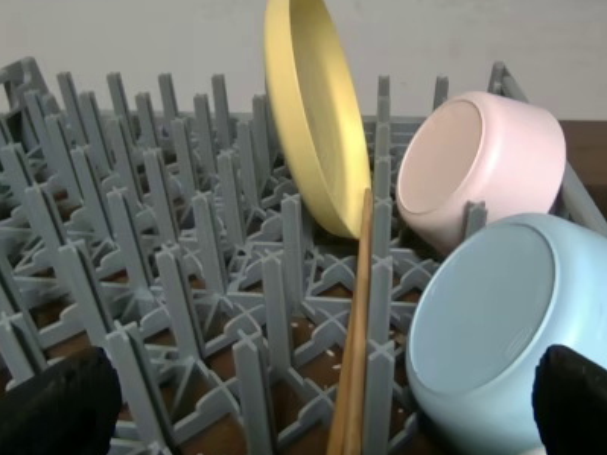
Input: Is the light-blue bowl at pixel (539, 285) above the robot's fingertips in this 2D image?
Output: Yes.
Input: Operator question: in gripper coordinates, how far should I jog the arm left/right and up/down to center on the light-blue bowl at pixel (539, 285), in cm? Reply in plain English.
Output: The in-plane displacement from the gripper axis to the light-blue bowl at pixel (539, 285) amounts to 8.2 centimeters to the right and 3.7 centimeters down.
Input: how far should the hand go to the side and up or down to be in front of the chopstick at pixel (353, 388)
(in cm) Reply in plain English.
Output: Just 1.6 centimeters to the right and 9.9 centimeters down.
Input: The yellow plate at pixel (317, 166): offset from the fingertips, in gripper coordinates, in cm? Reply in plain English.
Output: The TCP reaches the yellow plate at pixel (317, 166) after a tool-frame translation of 0.1 centimeters to the left, 2.9 centimeters down and 17.8 centimeters forward.
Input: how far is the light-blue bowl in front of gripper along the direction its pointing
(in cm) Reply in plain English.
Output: Estimated 8.0 centimeters.
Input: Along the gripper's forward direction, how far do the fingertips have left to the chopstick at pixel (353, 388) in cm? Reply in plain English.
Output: Roughly 8.9 centimeters ahead of the tips.
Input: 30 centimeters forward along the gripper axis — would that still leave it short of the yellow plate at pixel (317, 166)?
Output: no
